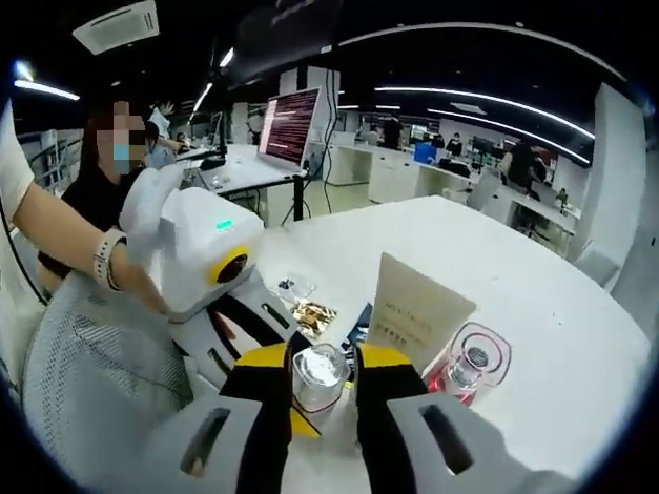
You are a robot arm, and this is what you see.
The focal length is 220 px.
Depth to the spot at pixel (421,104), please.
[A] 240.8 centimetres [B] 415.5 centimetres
B
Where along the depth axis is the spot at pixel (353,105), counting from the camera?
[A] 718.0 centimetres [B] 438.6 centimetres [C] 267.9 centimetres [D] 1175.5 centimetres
B
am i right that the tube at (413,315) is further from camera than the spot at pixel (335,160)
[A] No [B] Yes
A
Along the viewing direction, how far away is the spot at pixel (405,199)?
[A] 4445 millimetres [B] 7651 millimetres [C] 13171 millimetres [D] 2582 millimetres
D
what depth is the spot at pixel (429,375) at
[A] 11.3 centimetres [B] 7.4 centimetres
A
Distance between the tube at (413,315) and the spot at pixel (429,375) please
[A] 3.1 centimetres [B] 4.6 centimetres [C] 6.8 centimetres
B
